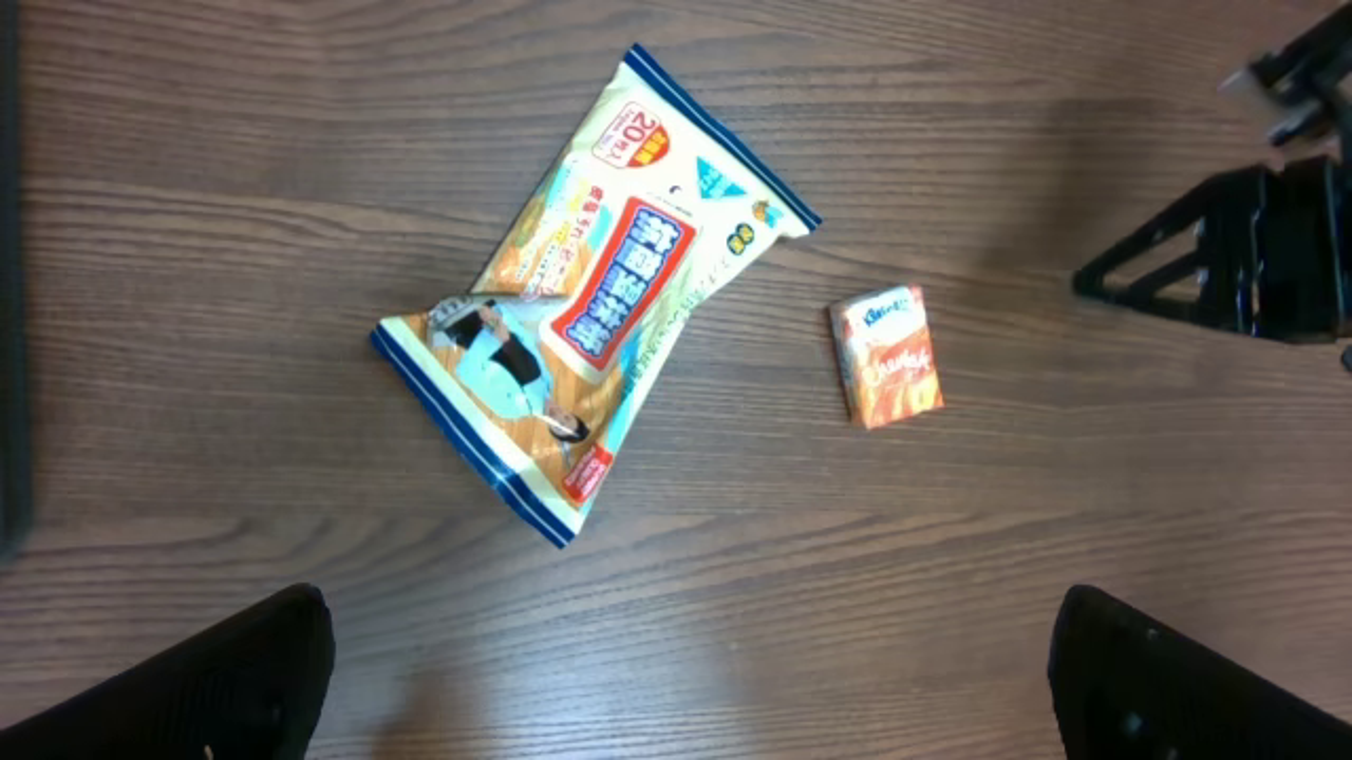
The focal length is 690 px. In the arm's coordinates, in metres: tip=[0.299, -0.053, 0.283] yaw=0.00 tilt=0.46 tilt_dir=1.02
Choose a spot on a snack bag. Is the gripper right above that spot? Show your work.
Snack bag: at (529, 359)
Where the gripper would land: (548, 419)
Offset right in the picture ≈ -0.009 m
Offset up in the picture ≈ 0.028 m
Picture right, in the arm's axes = (cos(yaw), sin(yaw)) = (cos(0.00), sin(0.00)) = (1.000, 0.000)
Picture up, in the arm's axes = (-sin(yaw), cos(yaw)) = (0.000, 1.000)
Move = offset right × picture right + offset up × picture up = -0.009 × (1.000, 0.000) + 0.028 × (0.000, 1.000) = (-0.009, 0.028) m
New position = tip + move = (0.299, -0.053) + (-0.009, 0.028) = (0.290, -0.025) m
Length of the move = √((-0.009)² + 0.028²) = 0.029 m
Lined up (within 0.02 m)? 0.029 ≥ 0.02, so no
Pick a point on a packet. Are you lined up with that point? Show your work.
Packet: at (879, 326)
Where the gripper would land: (548, 419)
Offset right in the picture ≈ 0.196 m
Offset up in the picture ≈ 0.048 m
Picture right, in the arm's axes = (cos(yaw), sin(yaw)) = (cos(0.00), sin(0.00)) = (1.000, 0.000)
Picture up, in the arm's axes = (-sin(yaw), cos(yaw)) = (0.000, 1.000)
Move = offset right × picture right + offset up × picture up = 0.196 × (1.000, 0.000) + 0.048 × (0.000, 1.000) = (0.196, 0.048) m
New position = tip + move = (0.299, -0.053) + (0.196, 0.048) = (0.495, -0.005) m
Length of the move = √(0.196² + 0.048²) = 0.202 m
Lined up (within 0.02 m)? 0.202 ≥ 0.02, so no
